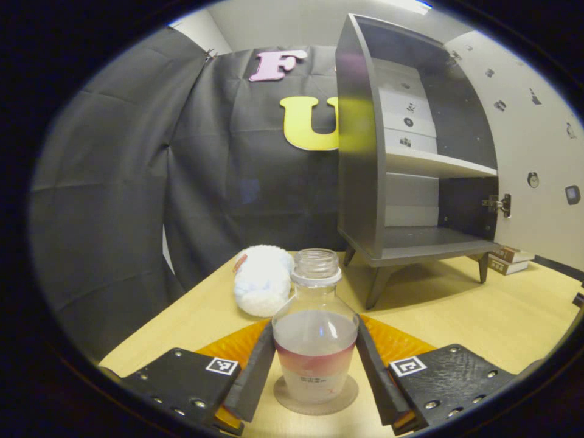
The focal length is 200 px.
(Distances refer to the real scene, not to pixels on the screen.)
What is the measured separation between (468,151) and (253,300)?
72.2 centimetres

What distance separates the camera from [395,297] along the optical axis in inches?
14.54

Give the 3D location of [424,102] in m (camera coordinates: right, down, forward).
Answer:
(0.509, -0.546, 0.506)

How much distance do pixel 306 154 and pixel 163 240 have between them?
743 mm

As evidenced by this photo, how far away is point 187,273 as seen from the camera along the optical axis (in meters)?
0.812

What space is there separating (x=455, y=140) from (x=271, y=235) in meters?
0.805

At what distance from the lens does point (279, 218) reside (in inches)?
30.08

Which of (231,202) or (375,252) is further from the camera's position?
(231,202)

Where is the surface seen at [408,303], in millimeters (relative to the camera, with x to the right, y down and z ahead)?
(252, 215, 334)

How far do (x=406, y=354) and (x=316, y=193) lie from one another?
0.701 m

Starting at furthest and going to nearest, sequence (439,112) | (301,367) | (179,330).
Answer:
(439,112)
(179,330)
(301,367)

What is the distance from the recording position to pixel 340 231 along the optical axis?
56.9 cm

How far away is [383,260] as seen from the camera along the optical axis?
0.299 meters

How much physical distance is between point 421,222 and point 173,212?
3.187ft

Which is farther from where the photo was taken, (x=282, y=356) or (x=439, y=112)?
(x=439, y=112)

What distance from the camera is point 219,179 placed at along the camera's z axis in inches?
29.54

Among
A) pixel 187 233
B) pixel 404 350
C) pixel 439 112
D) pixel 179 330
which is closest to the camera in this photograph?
pixel 404 350

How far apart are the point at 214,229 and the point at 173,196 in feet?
0.819

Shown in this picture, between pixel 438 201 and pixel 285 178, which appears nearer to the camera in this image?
pixel 438 201

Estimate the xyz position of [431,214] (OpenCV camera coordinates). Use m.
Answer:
(0.472, -0.021, 0.541)

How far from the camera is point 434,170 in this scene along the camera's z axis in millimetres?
382

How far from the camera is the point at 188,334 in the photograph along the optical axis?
10.14 inches

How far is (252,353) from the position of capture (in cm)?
8.4
